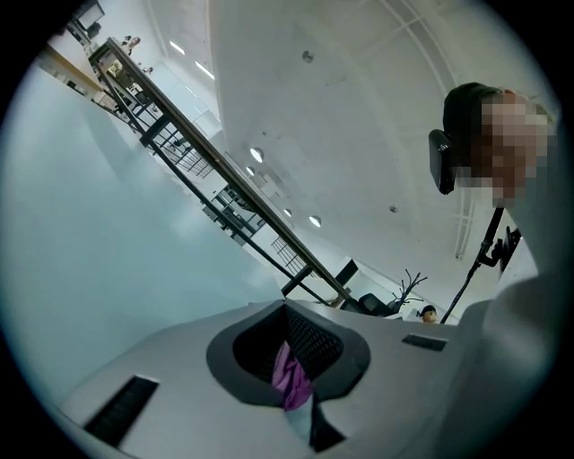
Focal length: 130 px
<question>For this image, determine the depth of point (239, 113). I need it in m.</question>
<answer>3.20m.</answer>
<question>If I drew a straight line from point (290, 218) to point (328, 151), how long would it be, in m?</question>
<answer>4.82m.</answer>
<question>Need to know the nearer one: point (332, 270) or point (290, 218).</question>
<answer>Point (332, 270).</answer>
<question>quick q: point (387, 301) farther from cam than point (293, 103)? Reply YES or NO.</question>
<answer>YES.</answer>
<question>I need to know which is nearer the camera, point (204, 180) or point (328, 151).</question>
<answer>Point (328, 151).</answer>
